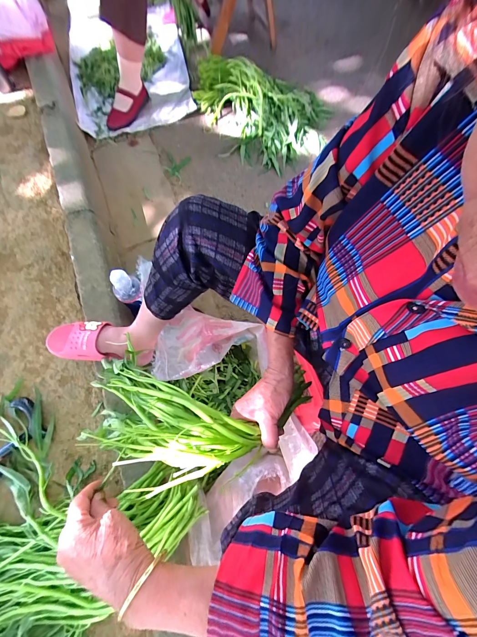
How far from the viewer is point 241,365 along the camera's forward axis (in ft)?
2.456

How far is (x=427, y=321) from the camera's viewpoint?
0.216 meters

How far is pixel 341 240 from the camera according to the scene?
10.99 inches

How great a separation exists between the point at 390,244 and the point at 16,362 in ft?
2.856

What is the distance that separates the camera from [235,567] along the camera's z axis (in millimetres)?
243

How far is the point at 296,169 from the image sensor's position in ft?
3.274

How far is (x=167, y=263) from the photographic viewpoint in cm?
43.3

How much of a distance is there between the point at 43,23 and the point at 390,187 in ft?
4.914

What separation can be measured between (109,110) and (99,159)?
0.934 ft

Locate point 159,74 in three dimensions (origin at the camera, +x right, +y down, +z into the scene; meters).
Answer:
(-0.346, -1.065, 1.198)

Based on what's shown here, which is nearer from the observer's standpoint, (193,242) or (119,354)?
(193,242)

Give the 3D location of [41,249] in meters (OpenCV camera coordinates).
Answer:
(-0.580, -0.204, 0.804)

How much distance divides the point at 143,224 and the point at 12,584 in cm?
94.3

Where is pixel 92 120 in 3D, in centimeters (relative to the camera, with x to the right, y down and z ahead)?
(-57.1, -77.5, 107.2)

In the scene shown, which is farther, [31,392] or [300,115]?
[300,115]

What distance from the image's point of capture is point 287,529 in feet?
0.865

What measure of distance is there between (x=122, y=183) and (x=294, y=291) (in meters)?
0.916

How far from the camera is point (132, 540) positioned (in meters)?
0.260

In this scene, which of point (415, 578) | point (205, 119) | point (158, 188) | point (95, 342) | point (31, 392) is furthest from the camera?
point (205, 119)

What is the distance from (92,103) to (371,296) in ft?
4.526

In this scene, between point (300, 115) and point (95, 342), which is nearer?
point (95, 342)

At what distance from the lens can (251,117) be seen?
3.478ft

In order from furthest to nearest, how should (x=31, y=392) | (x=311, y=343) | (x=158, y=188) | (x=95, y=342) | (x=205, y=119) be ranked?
(x=205, y=119)
(x=158, y=188)
(x=31, y=392)
(x=95, y=342)
(x=311, y=343)
